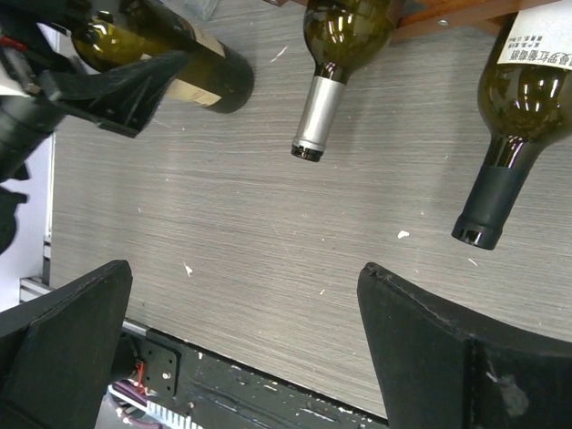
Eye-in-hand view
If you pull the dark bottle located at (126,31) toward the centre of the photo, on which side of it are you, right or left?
Right
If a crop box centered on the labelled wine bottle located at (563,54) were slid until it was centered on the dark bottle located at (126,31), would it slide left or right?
Left
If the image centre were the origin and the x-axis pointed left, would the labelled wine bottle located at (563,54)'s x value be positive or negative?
Negative
